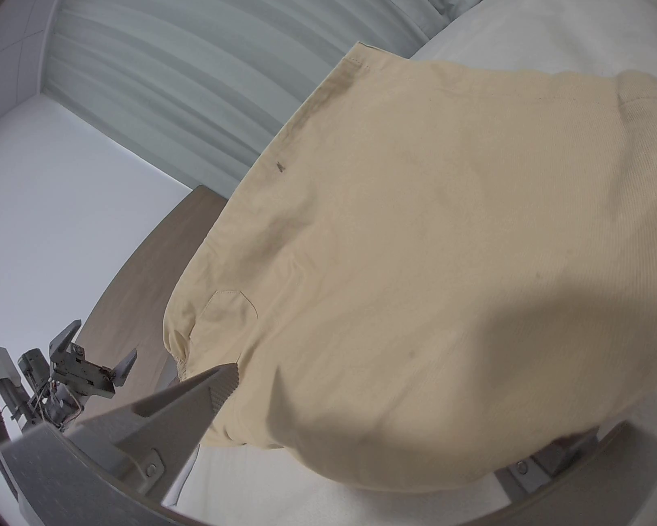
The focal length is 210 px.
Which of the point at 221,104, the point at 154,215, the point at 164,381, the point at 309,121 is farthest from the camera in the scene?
the point at 154,215

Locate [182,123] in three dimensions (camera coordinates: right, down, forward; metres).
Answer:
(-0.829, -0.780, 0.904)

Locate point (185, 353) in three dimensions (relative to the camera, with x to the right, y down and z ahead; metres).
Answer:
(-0.208, 0.132, 0.257)

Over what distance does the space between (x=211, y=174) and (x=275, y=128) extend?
499 millimetres

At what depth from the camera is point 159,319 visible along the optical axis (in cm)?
75.0

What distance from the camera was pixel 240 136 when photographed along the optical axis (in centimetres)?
98.0

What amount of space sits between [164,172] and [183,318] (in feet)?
4.637

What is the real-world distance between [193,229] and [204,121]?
602mm

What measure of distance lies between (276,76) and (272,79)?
30 mm

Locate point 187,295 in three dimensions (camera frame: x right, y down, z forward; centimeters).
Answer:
(-16.4, 3.8, 21.7)

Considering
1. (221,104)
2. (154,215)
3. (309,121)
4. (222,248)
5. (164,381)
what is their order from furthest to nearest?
(154,215)
(221,104)
(164,381)
(222,248)
(309,121)

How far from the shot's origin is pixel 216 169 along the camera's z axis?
110.5cm

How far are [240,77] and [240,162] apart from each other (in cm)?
46.2

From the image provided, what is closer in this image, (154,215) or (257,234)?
(257,234)

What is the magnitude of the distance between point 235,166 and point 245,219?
1.150m

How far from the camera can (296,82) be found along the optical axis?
77.5 cm

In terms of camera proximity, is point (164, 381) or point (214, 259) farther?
point (164, 381)

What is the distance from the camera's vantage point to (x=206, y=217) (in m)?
1.132

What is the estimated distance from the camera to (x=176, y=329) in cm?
23.9

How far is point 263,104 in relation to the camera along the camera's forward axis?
0.845m

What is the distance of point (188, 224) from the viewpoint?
1042 mm

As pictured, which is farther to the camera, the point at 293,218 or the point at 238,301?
the point at 238,301

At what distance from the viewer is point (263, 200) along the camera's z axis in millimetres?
180
